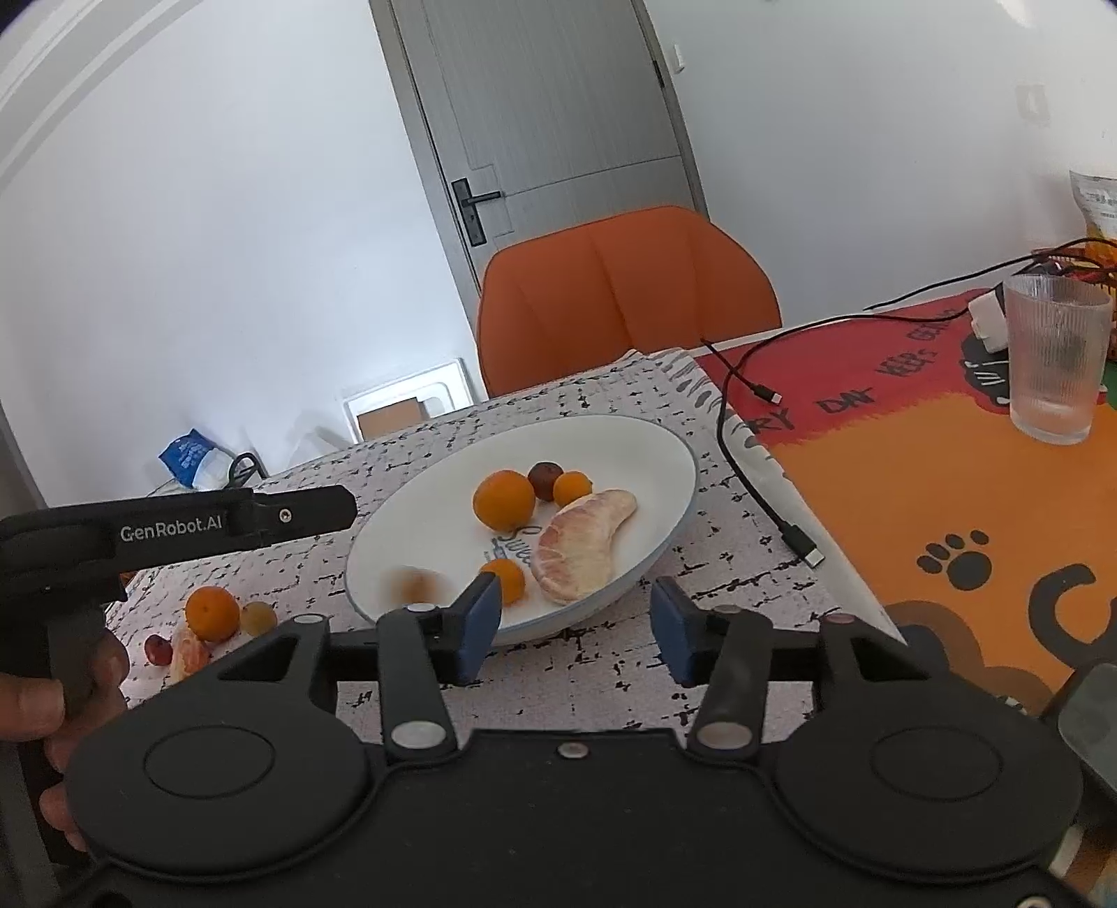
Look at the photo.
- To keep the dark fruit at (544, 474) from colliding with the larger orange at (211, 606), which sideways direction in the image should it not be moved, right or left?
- left
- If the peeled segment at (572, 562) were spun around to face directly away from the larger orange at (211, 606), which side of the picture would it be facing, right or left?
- right
